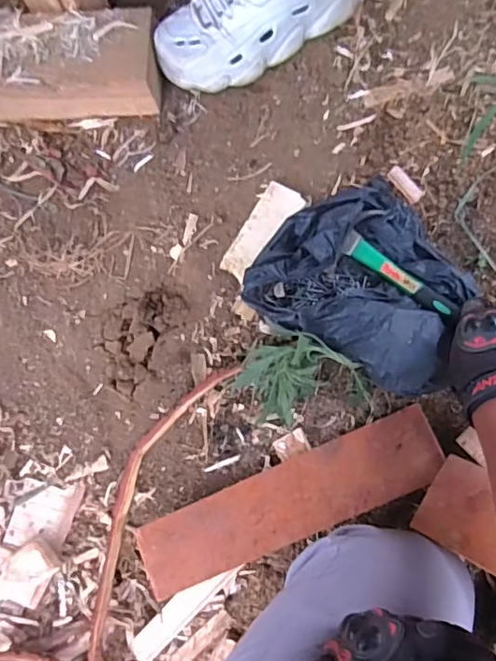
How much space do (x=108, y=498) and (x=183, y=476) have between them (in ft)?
0.36

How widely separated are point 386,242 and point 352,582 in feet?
1.27

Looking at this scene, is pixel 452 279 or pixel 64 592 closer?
pixel 452 279

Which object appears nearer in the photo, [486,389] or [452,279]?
[486,389]

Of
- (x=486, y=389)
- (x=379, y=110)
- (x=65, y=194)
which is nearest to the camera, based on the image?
(x=486, y=389)

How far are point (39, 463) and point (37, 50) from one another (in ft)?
1.75

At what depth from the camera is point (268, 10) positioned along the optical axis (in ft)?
2.30

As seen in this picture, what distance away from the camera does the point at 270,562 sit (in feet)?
2.28

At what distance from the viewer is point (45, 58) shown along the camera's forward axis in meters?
0.75

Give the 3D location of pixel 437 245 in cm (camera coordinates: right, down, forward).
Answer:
(23.2, -10.3, 65.4)

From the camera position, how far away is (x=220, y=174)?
739mm

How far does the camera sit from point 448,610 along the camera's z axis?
478 mm

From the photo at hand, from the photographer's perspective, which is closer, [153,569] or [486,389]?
[486,389]

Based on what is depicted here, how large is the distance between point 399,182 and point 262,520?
442 mm

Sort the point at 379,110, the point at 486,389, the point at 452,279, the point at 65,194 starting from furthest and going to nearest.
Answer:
the point at 65,194
the point at 379,110
the point at 452,279
the point at 486,389

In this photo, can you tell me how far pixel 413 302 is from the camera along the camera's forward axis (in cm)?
62.8

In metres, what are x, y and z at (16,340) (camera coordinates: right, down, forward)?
(-0.310, 0.018, 0.773)

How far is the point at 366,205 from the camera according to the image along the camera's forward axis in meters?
0.65

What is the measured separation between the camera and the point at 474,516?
1.681ft

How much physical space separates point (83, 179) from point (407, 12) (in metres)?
0.47

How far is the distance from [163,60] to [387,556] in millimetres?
656

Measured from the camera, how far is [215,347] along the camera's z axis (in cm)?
72.1

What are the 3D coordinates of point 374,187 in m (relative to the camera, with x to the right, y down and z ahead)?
(0.154, -0.169, 0.657)
